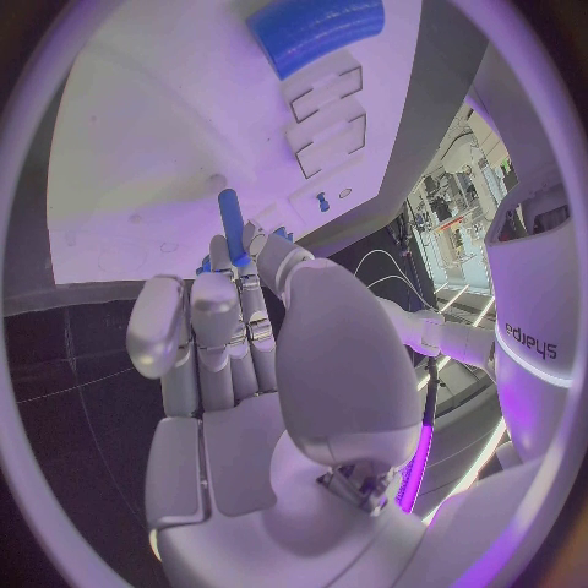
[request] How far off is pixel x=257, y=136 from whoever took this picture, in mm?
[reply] About 109mm.
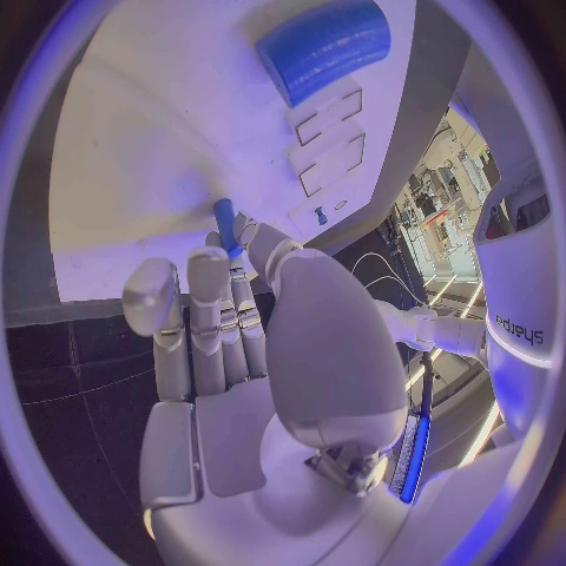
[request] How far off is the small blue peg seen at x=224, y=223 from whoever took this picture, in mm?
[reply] About 119mm.
